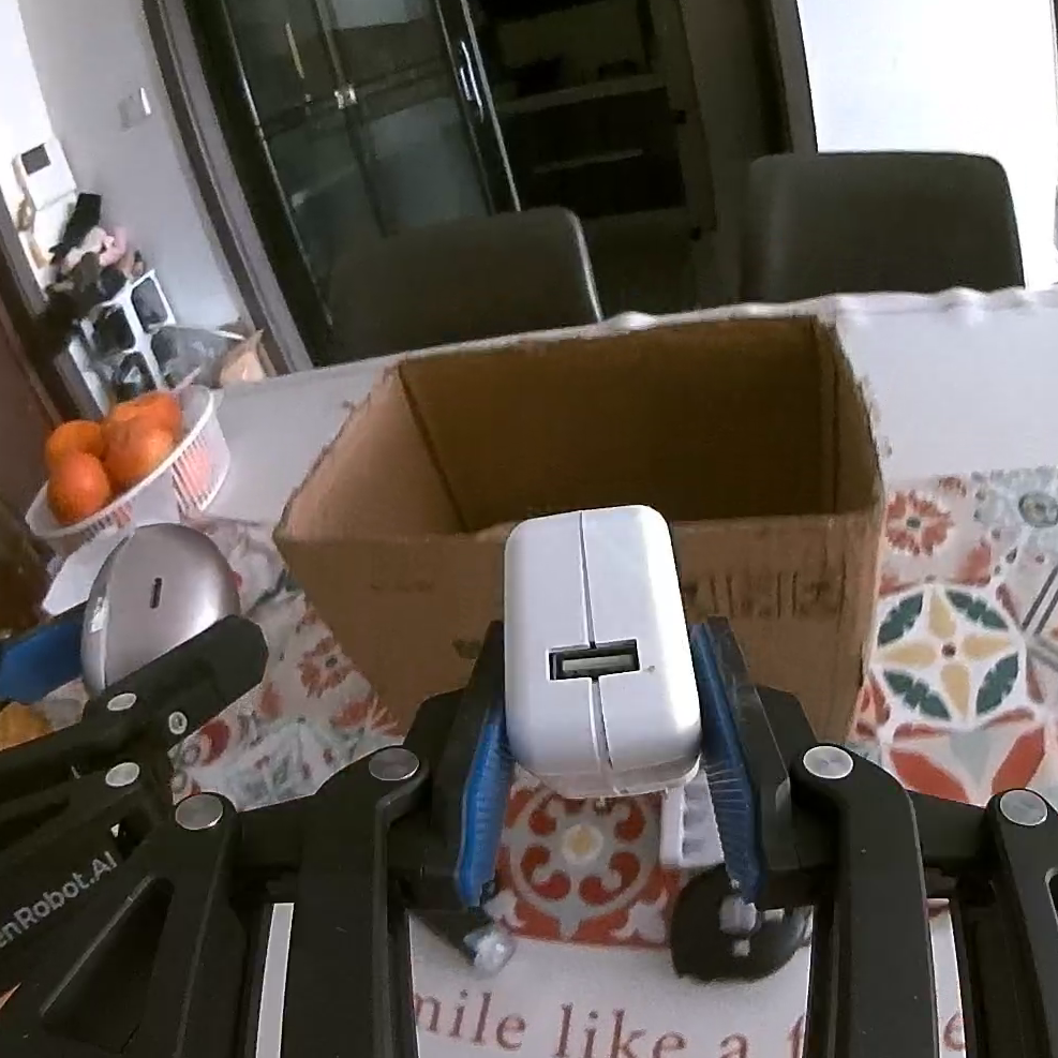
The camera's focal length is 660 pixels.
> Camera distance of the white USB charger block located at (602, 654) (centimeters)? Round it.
10 cm
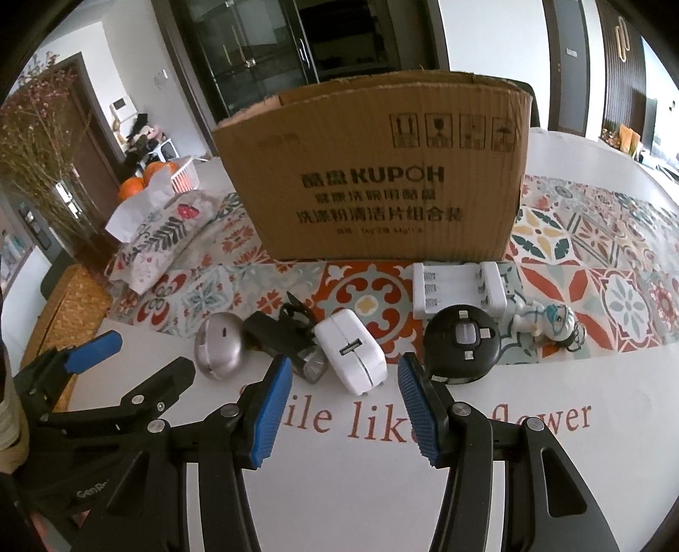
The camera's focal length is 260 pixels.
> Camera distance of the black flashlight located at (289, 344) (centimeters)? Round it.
18 cm
